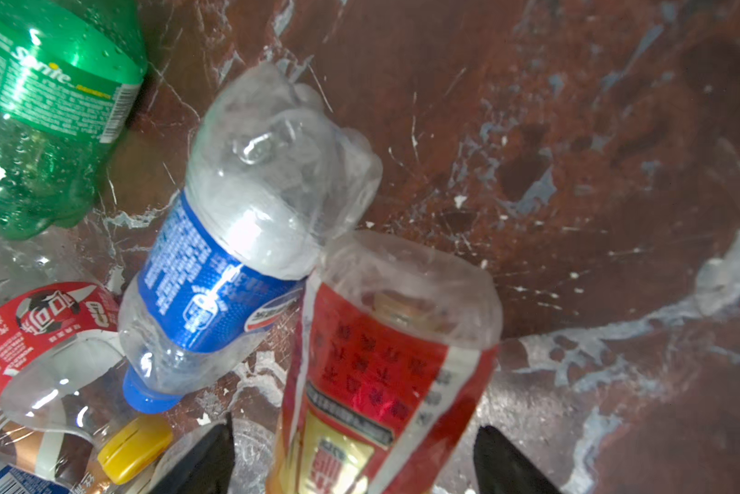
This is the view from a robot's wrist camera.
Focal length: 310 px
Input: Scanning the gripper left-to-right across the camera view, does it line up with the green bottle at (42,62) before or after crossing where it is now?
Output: before
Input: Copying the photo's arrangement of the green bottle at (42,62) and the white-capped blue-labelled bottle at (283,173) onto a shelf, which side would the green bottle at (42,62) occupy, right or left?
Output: left
